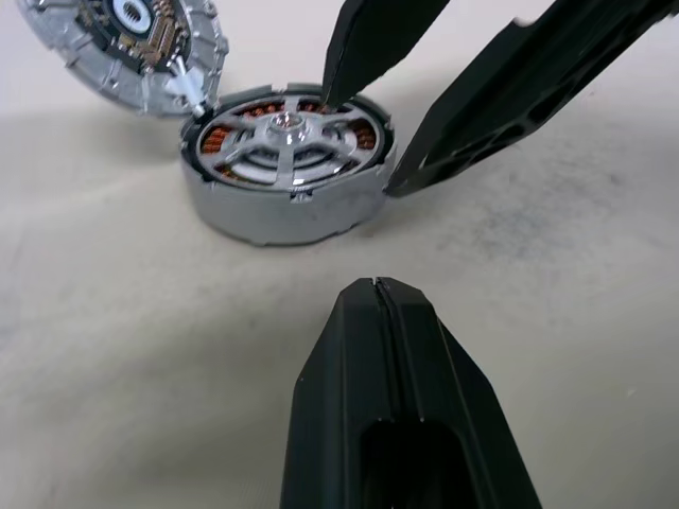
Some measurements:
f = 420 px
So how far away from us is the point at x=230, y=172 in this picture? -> 161 millimeters
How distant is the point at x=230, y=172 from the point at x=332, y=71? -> 58 millimeters
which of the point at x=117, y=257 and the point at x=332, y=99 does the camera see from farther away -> the point at x=117, y=257
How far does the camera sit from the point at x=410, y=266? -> 155 millimeters
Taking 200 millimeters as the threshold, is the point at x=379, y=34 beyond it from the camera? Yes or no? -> no
